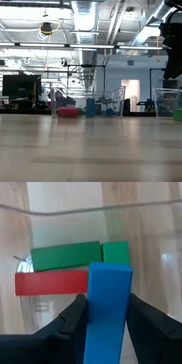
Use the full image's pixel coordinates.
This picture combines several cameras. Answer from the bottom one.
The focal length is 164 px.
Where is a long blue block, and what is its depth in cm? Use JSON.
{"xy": [107, 303], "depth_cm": 9.4}
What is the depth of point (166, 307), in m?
0.21
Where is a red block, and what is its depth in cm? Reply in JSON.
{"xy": [51, 283], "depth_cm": 17.3}
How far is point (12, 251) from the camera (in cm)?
18.5
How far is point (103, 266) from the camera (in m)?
0.09
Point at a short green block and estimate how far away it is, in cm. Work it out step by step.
Position in the image: (115, 252)
Endpoints: (103, 254), (128, 252)
Apparent span = √((128 - 103)² + (254 - 252)²) = 25 px
True span ≈ 2.9 cm
Distance = focal length · true span / apparent span = 164 · 2.9 / 25 = 19.0 cm
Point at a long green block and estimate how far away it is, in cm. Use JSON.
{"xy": [64, 256], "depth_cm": 18.0}
